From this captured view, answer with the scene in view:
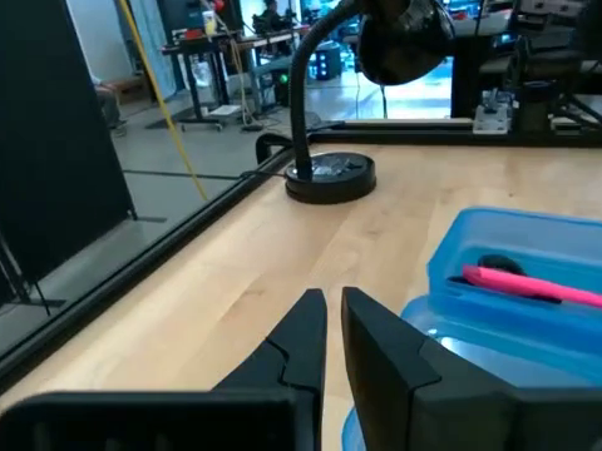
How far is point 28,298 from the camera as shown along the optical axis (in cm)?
196.2

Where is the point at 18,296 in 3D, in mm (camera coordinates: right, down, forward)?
(-1423, 357, 1985)

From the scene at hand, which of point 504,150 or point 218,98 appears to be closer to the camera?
point 504,150

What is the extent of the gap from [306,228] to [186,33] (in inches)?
172.33

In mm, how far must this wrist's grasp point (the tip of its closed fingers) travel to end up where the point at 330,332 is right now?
218

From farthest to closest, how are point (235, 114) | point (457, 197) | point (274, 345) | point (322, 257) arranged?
point (235, 114) > point (457, 197) > point (322, 257) > point (274, 345)

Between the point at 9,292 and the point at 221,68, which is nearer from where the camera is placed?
the point at 9,292

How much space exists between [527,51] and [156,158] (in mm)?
3760

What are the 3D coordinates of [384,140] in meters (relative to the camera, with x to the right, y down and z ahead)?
(0.147, -0.149, 0.724)

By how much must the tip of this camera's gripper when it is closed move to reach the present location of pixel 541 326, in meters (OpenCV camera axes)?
(0.147, 0.044, 0.152)

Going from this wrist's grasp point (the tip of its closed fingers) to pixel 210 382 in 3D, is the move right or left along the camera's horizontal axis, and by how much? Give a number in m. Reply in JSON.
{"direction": "left", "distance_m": 0.072}

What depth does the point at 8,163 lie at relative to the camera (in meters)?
1.920

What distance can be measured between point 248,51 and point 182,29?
2.510 ft

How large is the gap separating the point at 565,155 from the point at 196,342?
560 millimetres

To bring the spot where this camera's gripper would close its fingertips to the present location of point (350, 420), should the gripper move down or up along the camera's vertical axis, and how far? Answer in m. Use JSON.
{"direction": "down", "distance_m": 0.097}

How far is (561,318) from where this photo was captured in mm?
260

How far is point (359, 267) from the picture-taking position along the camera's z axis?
393 millimetres

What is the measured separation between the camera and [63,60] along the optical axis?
7.091 ft

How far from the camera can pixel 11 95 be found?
1.914m

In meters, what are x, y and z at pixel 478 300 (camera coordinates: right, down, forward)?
(0.129, 0.054, 0.297)

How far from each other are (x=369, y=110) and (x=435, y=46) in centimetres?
299.4

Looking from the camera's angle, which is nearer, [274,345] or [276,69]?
[274,345]

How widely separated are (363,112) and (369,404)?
3.508 meters

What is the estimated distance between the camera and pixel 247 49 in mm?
4546

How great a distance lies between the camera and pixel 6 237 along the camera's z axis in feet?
6.326

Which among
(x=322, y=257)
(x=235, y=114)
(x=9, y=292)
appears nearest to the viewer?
(x=322, y=257)

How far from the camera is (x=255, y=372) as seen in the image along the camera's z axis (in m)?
0.063
